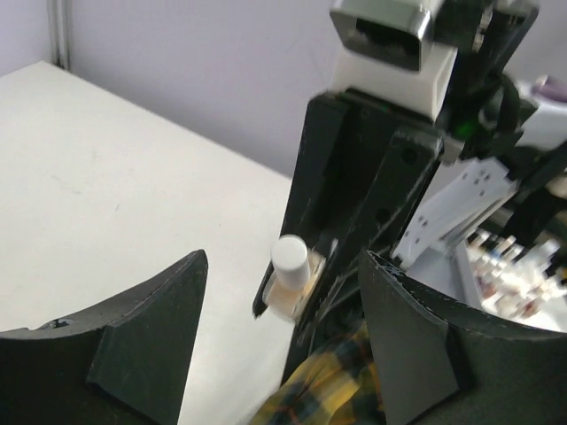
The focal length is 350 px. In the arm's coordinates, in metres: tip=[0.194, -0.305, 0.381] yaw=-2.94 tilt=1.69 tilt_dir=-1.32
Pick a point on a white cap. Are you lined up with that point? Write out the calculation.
White cap: at (289, 256)
Spot straight below the gripper: (280, 257)
Gap right in the image ≈ 0.003 m
Gap up in the image ≈ -0.001 m
Image right, in the arm's axes = (cos(yaw), sin(yaw)) = (cos(-2.94), sin(-2.94)) = (-0.980, -0.200)
Image up, in the arm's axes = (-sin(yaw), cos(yaw)) = (0.200, -0.980)
Move = gap right * image right + gap up * image up = 0.003 * (-0.980, -0.200) + (-0.001) * (0.200, -0.980) = (-0.003, 0.000) m
Goal = tip + move = (0.194, -0.305) + (-0.003, 0.000) = (0.191, -0.305) m
Length of the move = sqrt((-0.003)^2 + 0.000^2) = 0.003 m
Lined up (within 0.02 m)? 0.003 < 0.02, so yes
